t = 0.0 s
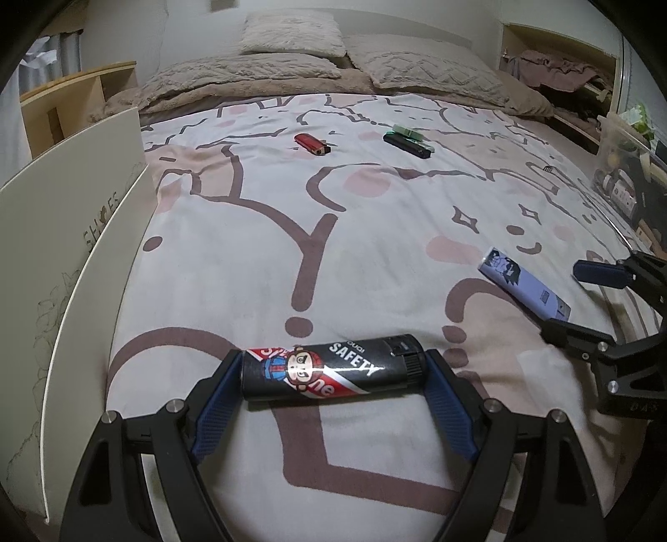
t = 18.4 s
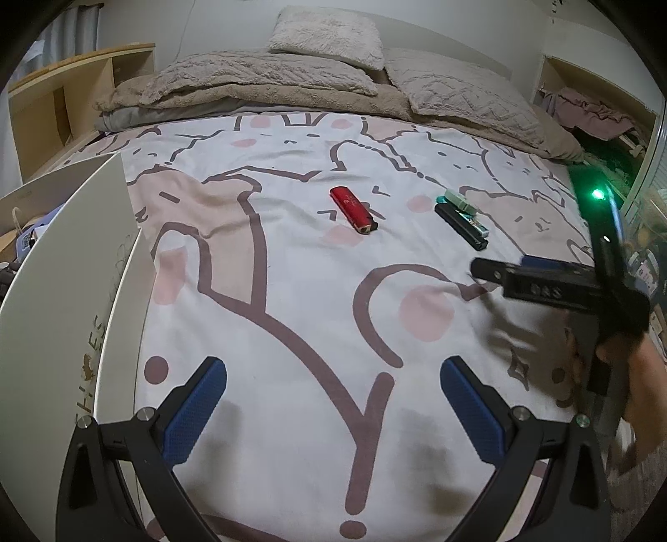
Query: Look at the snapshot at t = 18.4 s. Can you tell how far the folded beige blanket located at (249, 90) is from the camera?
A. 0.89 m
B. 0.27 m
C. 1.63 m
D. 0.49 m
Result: D. 0.49 m
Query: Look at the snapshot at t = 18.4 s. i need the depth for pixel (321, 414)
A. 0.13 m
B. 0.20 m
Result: A. 0.13 m
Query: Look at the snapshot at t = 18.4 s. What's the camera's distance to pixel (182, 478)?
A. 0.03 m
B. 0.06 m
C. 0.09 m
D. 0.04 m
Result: C. 0.09 m
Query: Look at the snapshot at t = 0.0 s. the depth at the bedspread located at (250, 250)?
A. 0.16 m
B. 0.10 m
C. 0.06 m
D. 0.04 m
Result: A. 0.16 m
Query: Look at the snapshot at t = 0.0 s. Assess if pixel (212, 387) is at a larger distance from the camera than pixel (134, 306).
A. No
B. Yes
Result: A. No
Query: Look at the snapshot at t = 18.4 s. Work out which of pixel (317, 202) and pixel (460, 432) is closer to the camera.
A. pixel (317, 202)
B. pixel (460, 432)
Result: B. pixel (460, 432)
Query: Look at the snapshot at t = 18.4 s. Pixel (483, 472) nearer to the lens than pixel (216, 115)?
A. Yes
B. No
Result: A. Yes
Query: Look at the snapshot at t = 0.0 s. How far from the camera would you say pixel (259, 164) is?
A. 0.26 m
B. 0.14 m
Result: A. 0.26 m
